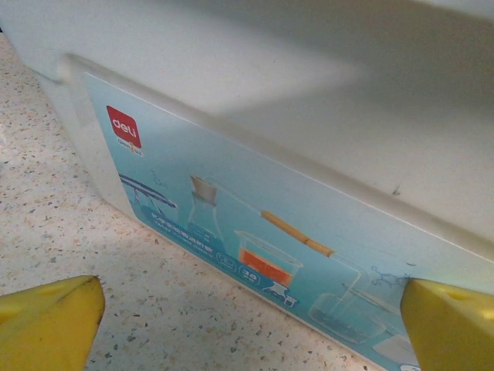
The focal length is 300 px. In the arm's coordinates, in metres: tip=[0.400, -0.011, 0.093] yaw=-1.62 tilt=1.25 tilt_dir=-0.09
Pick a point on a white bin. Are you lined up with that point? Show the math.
White bin: pixel (309, 116)
Going straight down, the gripper lands at: (231, 363)
Offset right in the picture ≈ 0.008 m
Offset up in the picture ≈ 0.022 m
Picture right, in the arm's axes = (cos(yaw), sin(yaw)) = (cos(-1.62), sin(-1.62)) = (-0.049, -0.999)
Picture up, in the arm's axes = (-sin(yaw), cos(yaw)) = (0.999, -0.049)
Move = offset right * picture right + offset up * picture up = 0.008 * (-0.049, -0.999) + 0.022 * (0.999, -0.049) = (0.022, -0.009) m
Goal = tip + move = (0.400, -0.011) + (0.022, -0.009) = (0.422, -0.020) m
Length of the move = sqrt(0.022^2 + (-0.009)^2) = 0.024 m
Lined up (within 0.02 m)? 0.024 >= 0.02, so no
